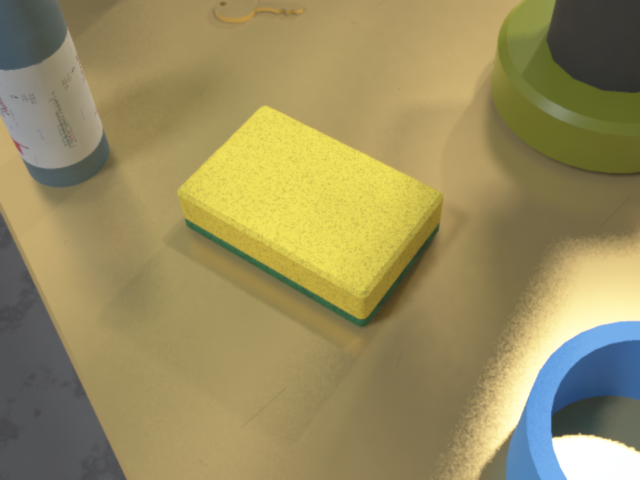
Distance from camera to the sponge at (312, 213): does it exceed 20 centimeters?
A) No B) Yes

B)

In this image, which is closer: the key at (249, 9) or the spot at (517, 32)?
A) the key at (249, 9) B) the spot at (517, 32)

B)

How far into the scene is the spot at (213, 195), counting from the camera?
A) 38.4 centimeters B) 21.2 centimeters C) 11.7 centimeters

A)

